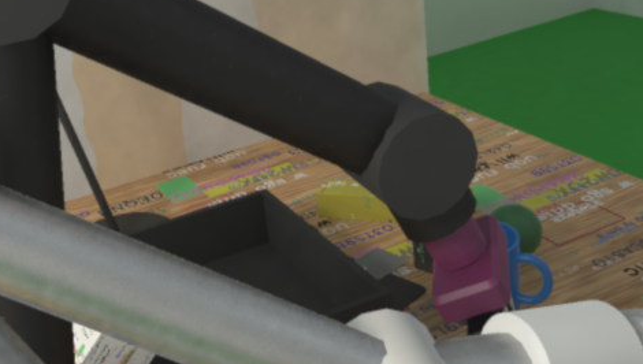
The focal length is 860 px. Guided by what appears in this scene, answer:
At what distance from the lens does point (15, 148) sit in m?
0.490

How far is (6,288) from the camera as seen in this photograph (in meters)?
0.391

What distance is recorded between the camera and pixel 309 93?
1.895ft

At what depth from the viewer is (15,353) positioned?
440 mm

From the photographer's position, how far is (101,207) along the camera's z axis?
1.119 meters

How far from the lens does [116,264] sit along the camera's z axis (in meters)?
0.399

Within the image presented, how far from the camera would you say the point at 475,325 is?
682mm

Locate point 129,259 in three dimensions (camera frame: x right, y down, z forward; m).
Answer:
(-0.091, 0.037, 0.404)

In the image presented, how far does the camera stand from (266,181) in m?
1.310

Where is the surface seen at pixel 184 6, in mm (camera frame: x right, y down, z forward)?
(-85, -108, 522)

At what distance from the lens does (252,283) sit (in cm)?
103.7

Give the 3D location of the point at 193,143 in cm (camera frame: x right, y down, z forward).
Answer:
(-21.0, -6.4, 139.3)
